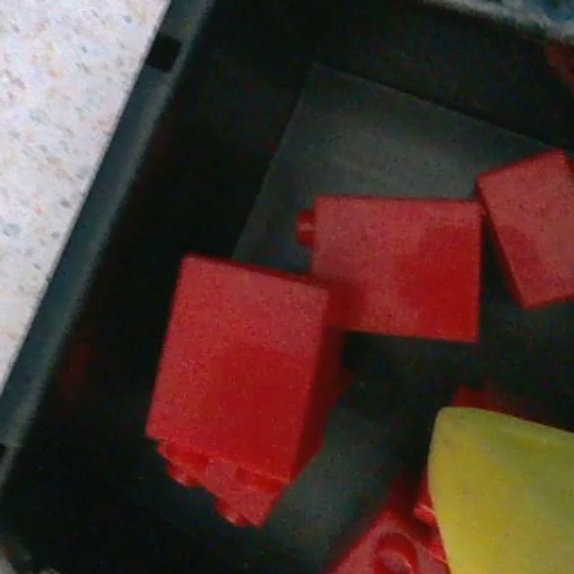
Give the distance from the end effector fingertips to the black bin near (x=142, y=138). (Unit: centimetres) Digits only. 6.4
